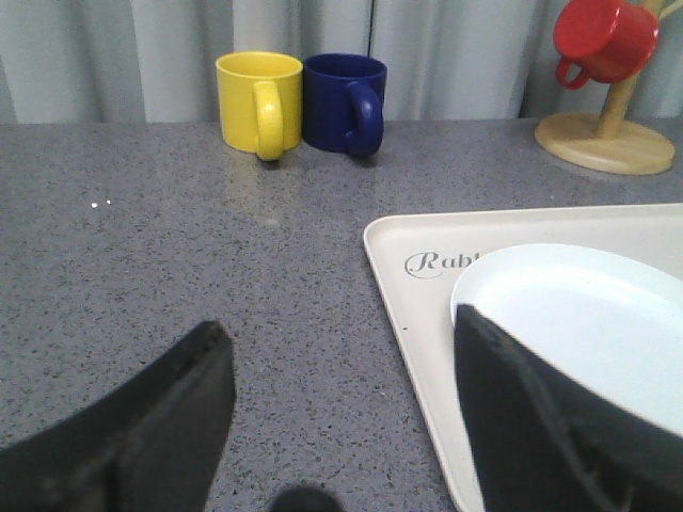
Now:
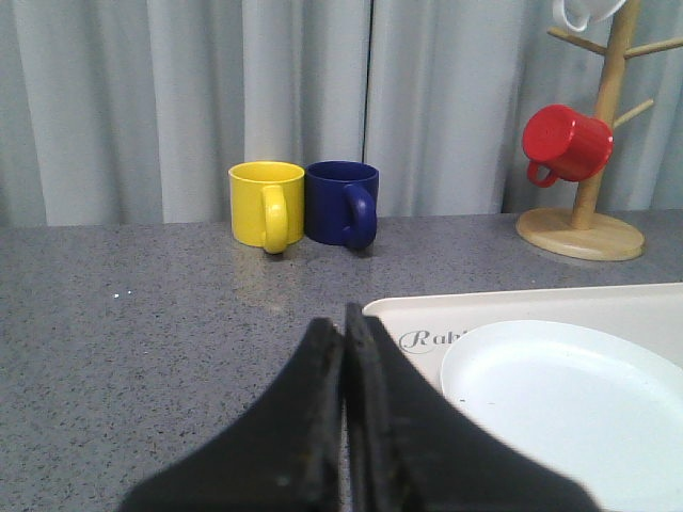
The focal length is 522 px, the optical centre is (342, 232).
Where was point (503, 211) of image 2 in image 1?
[521, 116]
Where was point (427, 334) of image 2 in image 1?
[435, 256]
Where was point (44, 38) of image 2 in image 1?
out of view
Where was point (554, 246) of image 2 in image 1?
[576, 158]
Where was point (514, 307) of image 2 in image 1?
[532, 227]
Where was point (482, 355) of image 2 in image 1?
[496, 281]
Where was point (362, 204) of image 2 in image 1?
[367, 105]
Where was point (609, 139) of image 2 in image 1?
[655, 33]
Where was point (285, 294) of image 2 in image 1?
[280, 208]
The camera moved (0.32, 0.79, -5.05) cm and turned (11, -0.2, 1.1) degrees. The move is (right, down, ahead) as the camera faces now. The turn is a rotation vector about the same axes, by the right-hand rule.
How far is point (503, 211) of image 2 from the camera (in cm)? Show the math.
Match in image 1: (521, 116)
Lens distortion: small
Without the rotation = (521, 116) rotated by (-11, 0.2, -1.1) degrees = (517, 215)
Parallax in x = 517 - 503 = 14 px
Pixels from centre = 517 - 342 = 175 px
Depth = (focal length × move right - pixels from centre × move ahead) / parallax = (522 × 0.32 - 175 × (-5.05)) / 14 = (167.04 - (-883.75)) / 14 = 1050.79 / 14 = 75.1 cm
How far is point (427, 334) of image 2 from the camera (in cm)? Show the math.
Match in image 1: (435, 256)
Lens distortion: small
Without the rotation = (435, 256) rotated by (-11, 0.2, -1.1) degrees = (441, 357)
Parallax in y = 357 - 334 = 23 px
Pixels from centre = 357 - 232 = 125 px
Depth = (focal length × move down - pixels from centre × move ahead) / parallax = (522 × 0.79 - 125 × (-5.05)) / 23 = (412.38 - (-631.25)) / 23 = 1043.63 / 23 = 45.4 cm
